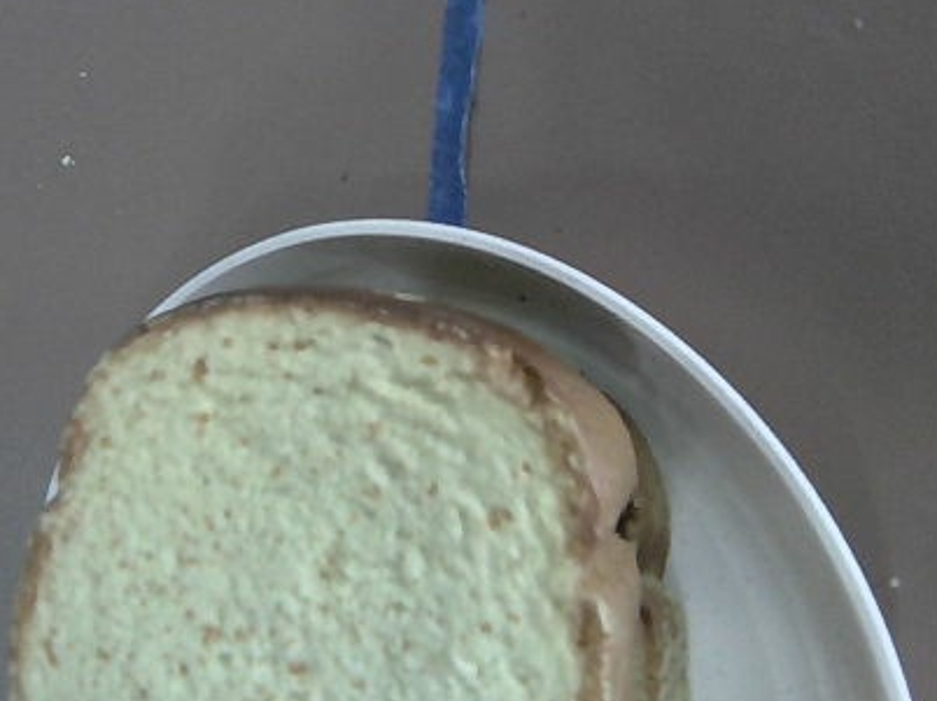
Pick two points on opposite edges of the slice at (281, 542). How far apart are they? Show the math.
Real span ≈ 12.2 cm
Edges: (33, 542), (665, 542)
Span in the image = 665 − 33 = 632 px
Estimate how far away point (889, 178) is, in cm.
19.3
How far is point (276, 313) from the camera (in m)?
0.188
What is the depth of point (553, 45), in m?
0.227
